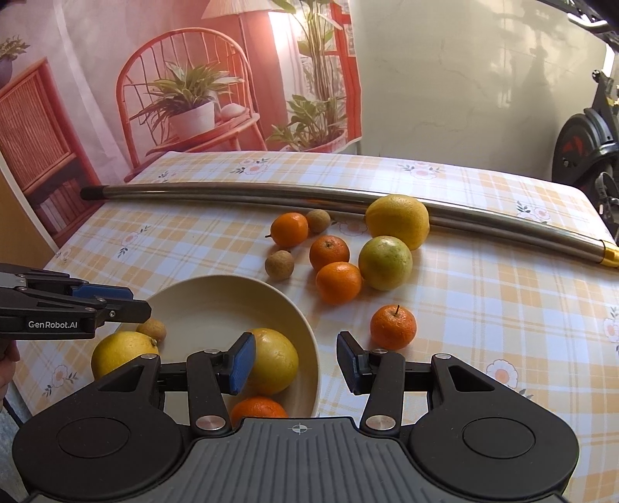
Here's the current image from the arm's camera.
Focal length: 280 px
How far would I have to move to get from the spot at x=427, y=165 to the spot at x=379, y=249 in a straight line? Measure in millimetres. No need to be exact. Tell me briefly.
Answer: The distance is about 266 mm.
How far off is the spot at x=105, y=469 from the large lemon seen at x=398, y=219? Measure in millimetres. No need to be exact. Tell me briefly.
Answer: About 264 mm apart.
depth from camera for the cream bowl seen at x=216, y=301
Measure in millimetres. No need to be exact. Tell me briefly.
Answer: 261 mm from the camera.
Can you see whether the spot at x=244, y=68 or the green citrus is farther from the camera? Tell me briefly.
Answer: The spot at x=244, y=68 is further.
